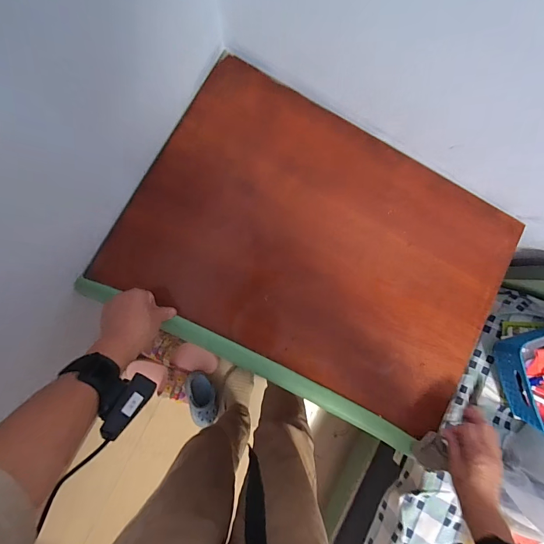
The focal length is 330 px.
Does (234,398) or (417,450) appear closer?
(417,450)

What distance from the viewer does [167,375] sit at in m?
1.077

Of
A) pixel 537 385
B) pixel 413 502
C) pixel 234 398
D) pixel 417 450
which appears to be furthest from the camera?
pixel 234 398

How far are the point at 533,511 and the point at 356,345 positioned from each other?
1.449ft

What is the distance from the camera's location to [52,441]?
0.325m

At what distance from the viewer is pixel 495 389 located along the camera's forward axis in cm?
71.0

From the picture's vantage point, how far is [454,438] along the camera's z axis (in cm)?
50.6

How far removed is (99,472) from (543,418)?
3.985 ft

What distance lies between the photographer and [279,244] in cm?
55.8

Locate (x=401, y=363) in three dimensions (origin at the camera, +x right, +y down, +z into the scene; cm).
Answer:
(22.6, 15.6, 56.0)

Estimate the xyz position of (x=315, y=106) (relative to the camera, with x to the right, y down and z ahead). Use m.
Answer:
(0.079, -0.293, 0.558)

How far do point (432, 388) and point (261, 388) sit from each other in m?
0.638

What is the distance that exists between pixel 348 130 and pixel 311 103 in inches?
3.13

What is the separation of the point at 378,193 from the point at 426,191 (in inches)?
3.44

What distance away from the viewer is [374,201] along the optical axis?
556 millimetres

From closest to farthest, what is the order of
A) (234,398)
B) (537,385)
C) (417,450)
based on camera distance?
1. (417,450)
2. (537,385)
3. (234,398)

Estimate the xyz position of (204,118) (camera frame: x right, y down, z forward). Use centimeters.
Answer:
(-11.0, -25.9, 54.7)

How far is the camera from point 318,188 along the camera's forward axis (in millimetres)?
549

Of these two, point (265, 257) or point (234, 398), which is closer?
point (265, 257)

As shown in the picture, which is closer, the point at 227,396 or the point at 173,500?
the point at 173,500

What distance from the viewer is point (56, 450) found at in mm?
324

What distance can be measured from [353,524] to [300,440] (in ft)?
1.322

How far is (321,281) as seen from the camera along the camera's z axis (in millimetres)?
554
